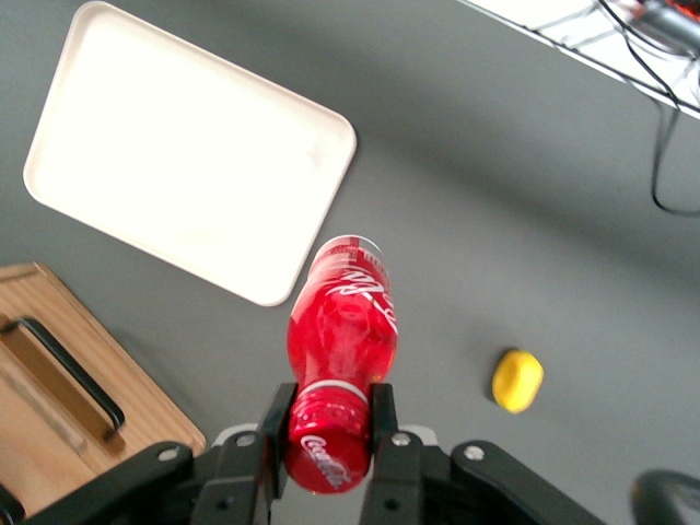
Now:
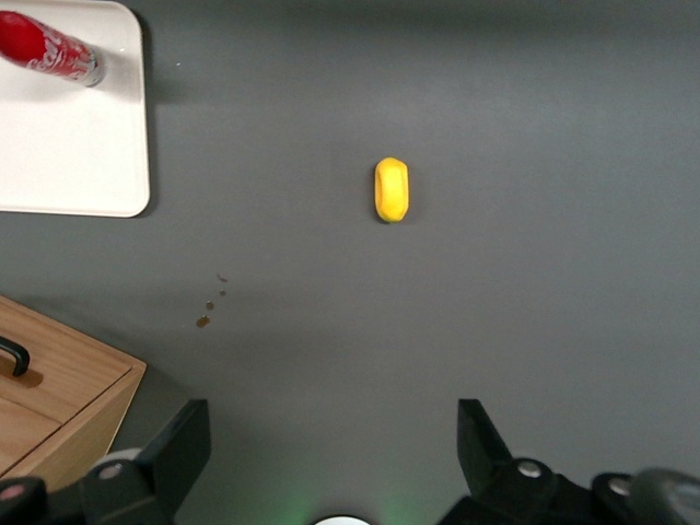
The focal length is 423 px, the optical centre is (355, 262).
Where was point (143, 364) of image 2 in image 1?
[203, 439]
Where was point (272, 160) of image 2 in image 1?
[415, 306]
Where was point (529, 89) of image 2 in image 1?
[669, 338]
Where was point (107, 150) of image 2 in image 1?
[266, 234]
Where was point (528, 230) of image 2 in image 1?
[614, 456]
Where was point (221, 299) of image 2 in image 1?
hidden
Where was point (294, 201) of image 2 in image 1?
[417, 349]
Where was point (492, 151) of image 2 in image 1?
[613, 377]
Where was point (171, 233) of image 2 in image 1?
hidden
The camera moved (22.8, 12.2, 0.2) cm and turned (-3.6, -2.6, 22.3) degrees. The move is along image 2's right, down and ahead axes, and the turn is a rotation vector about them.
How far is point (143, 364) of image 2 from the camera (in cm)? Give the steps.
In image 1: (203, 439)
Lens distortion: small
With the camera's turn undone = (203, 439) rotated by (3.6, 2.6, -22.3) degrees = (298, 446)
Parallax in x = 298 − 143 = 155 px
Pixels from centre = 298 − 355 = -57 px
Depth = (focal length × move right − pixels from centre × move ahead) ÷ parallax = (423 × 22.8 − (-57) × 0.2) ÷ 155 = (9644.4 − (-11.4)) ÷ 155 = 9655.8 ÷ 155 = 62.3 cm
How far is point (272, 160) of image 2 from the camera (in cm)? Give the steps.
In image 1: (415, 306)
Lens distortion: small
With the camera's turn undone = (415, 306) rotated by (3.6, 2.6, -22.3) degrees = (441, 250)
Parallax in x = 441 − 272 = 169 px
Pixels from centre = 441 − 355 = 86 px
Depth = (focal length × move right − pixels from centre × move ahead) ÷ parallax = (423 × 22.8 − 86 × 0.2) ÷ 169 = (9644.4 − 17.2) ÷ 169 = 9627.2 ÷ 169 = 57.0 cm
